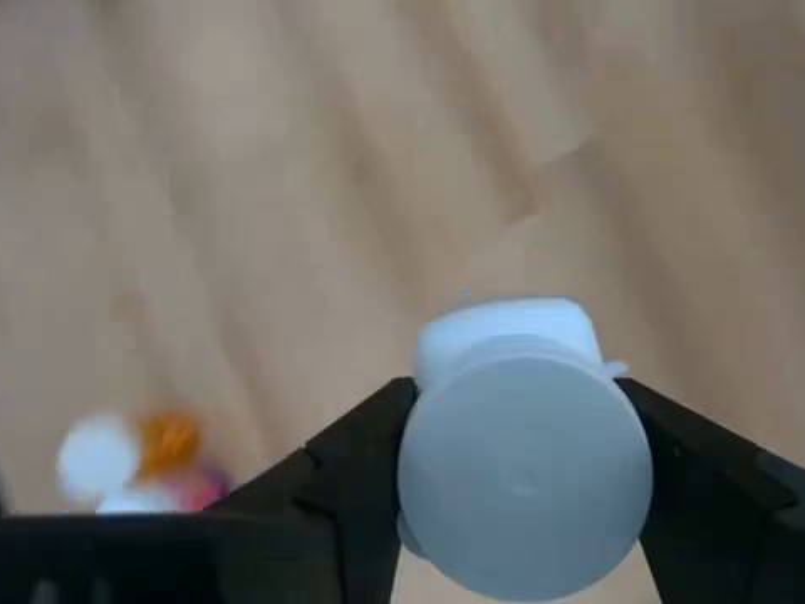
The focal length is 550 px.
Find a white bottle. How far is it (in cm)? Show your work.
Pixel: (512, 445)
Opposite edges: (399, 449), (649, 449)
Size in the image = 649 - 399 = 250 px
Actual size ~ 3.8 cm
Distance = focal length * actual size / size in the image = 550 * 3.8 / 250 = 8.4 cm
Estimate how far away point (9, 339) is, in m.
0.383
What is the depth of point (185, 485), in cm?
31.5
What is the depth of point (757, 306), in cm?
32.4
